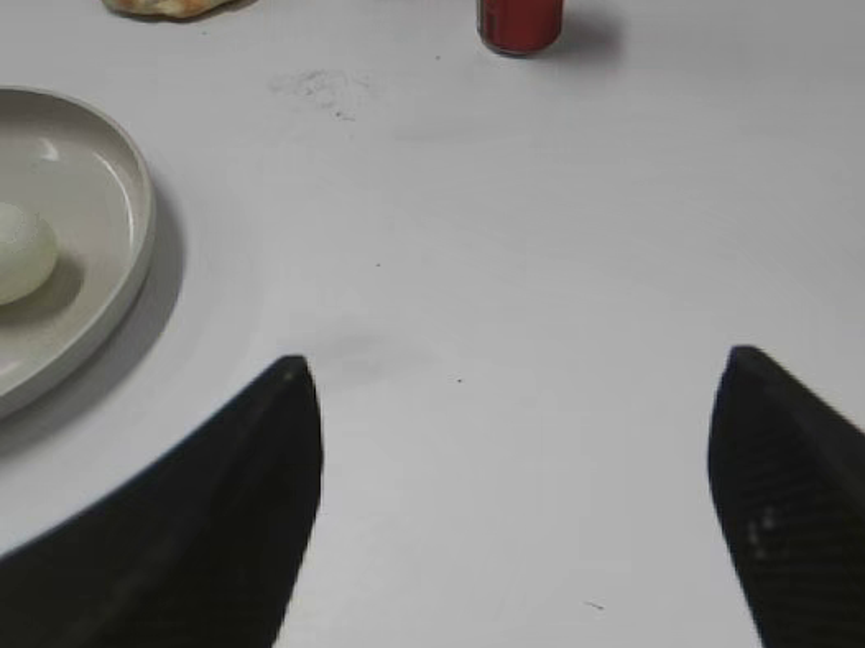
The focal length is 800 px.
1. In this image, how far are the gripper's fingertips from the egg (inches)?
13.8 inches.
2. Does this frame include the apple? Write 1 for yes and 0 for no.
0
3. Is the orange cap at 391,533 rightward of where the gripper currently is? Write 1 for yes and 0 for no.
No orange cap in view, so I can't say.
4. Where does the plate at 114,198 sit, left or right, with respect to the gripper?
Left.
